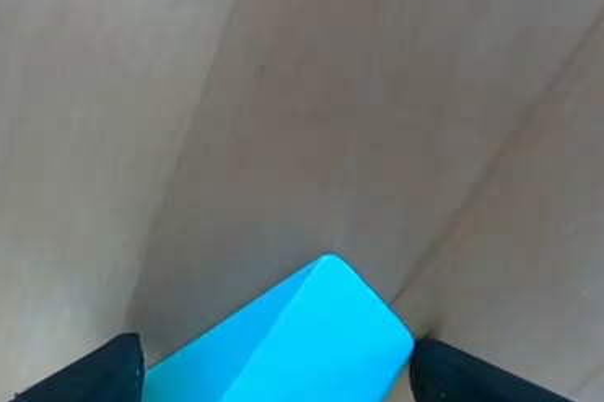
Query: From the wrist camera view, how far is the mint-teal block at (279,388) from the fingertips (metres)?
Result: 0.015 metres
